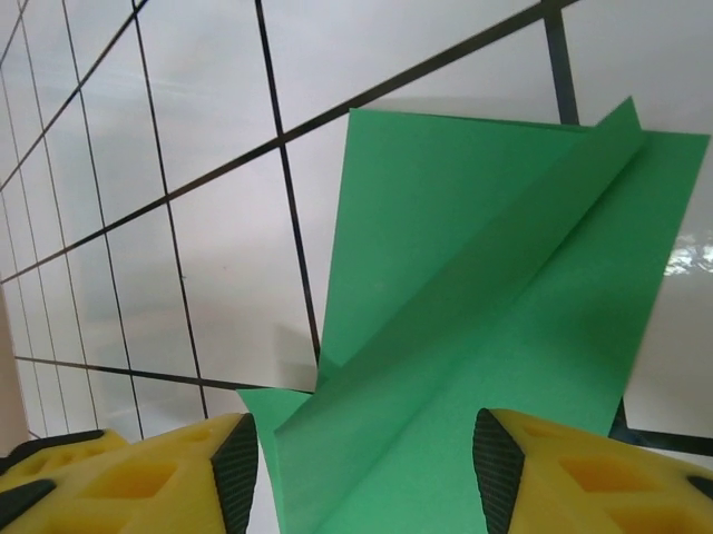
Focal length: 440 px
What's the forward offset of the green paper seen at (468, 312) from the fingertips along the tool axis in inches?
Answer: About 1.2 in.
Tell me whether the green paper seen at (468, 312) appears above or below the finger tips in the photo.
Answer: Above.
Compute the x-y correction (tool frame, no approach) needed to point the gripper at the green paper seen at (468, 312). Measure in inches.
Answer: 1.1 in to the right, then 0.4 in up.
